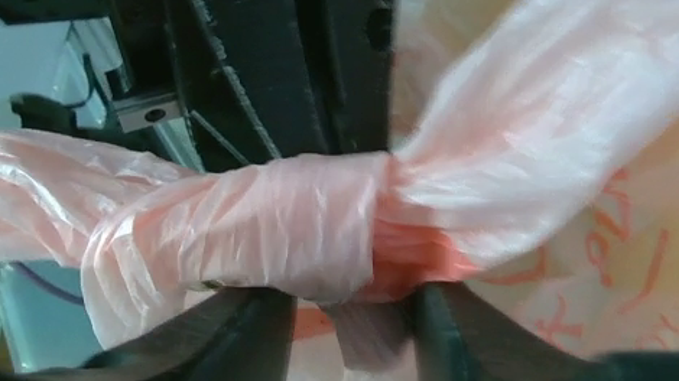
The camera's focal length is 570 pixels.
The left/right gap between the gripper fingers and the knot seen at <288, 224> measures 0.4 inches left.
